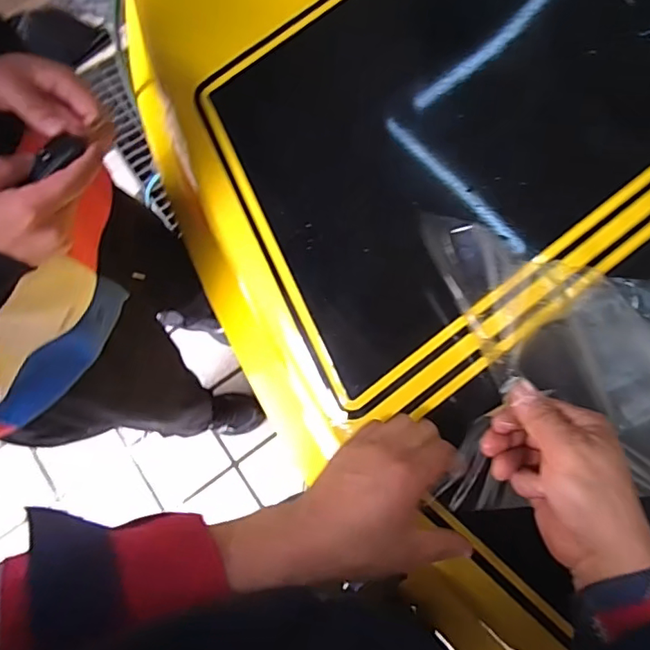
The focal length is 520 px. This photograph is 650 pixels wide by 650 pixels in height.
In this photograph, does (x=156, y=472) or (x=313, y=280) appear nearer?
(x=313, y=280)

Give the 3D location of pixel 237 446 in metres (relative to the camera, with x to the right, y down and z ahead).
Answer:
(-0.240, 0.347, 1.570)

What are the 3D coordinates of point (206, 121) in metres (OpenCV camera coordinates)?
(-0.126, -0.225, 0.577)

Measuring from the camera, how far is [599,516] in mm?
324

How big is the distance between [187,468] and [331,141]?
123.9 cm

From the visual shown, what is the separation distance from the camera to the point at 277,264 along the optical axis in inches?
21.09

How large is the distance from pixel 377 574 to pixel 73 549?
20.6cm

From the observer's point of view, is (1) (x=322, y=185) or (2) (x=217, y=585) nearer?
(2) (x=217, y=585)

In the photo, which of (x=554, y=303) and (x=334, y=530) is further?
(x=554, y=303)

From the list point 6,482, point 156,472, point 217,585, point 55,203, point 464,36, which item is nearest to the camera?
point 217,585

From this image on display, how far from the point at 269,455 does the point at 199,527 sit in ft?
3.920

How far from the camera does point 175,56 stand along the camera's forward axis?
23.08 inches

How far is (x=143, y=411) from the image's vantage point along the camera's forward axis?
85.2cm

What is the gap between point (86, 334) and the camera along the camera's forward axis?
63.0 cm

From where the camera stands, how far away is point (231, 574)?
0.363 metres

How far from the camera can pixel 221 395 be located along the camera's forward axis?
1513mm

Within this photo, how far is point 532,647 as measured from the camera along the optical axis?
0.443 meters

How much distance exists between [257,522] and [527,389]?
219 mm

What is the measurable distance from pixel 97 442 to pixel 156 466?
373 mm

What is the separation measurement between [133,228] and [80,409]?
248 millimetres

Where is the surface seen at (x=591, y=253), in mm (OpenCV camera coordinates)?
(261, -69, 469)

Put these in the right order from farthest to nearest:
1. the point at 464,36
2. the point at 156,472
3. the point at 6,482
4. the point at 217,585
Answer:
the point at 6,482
the point at 156,472
the point at 464,36
the point at 217,585

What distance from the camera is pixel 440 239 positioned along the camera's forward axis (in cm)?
40.4
